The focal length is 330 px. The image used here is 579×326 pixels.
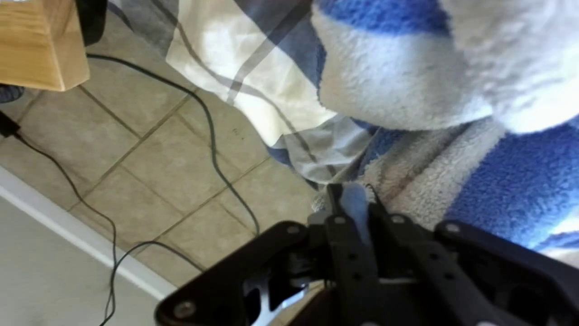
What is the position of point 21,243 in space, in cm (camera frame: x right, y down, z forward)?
(-90.7, 26.2, 111.2)

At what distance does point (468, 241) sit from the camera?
11.2 centimetres

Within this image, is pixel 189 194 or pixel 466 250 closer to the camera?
pixel 466 250

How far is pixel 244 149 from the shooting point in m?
1.136

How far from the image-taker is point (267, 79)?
0.929 feet

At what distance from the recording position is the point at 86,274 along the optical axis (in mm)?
1245

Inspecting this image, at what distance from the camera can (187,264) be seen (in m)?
1.480

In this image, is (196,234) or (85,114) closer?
(85,114)

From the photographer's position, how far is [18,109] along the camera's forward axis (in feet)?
3.469

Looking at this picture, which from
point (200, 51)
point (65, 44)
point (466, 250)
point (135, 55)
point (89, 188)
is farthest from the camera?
point (89, 188)

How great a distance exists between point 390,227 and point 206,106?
99.2cm

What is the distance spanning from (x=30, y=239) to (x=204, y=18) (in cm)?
126.3

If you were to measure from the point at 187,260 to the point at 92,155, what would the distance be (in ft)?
1.971

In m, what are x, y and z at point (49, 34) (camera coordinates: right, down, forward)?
(-0.143, -0.078, 0.196)

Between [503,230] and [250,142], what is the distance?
3.326ft

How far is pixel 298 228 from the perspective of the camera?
12.0cm

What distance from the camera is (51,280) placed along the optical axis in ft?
3.721

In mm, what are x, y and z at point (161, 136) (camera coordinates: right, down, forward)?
(-436, -97, 1107)

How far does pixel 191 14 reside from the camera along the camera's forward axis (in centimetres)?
26.7

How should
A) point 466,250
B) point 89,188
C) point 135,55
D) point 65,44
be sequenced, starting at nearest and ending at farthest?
point 466,250
point 65,44
point 135,55
point 89,188

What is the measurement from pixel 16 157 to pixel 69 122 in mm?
284
